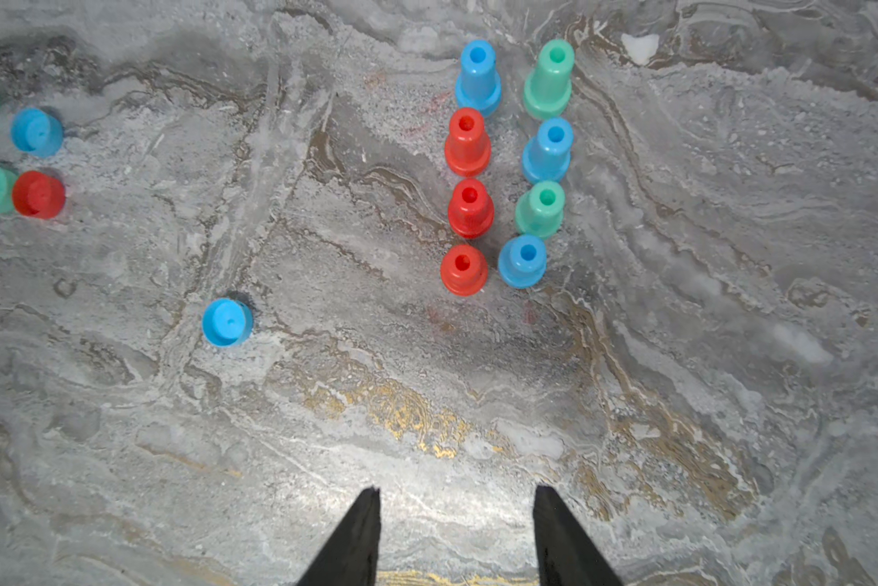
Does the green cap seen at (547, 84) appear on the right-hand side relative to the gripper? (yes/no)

Yes

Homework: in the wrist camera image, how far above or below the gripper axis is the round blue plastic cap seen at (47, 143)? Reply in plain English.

Around 0.076 m up, I think.

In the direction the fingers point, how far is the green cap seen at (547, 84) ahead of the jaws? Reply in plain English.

I'd say 0.147 m.

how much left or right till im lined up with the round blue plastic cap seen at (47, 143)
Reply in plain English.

About 0.255 m to the left, I think.

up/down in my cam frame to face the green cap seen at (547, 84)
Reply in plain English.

The gripper should go up.

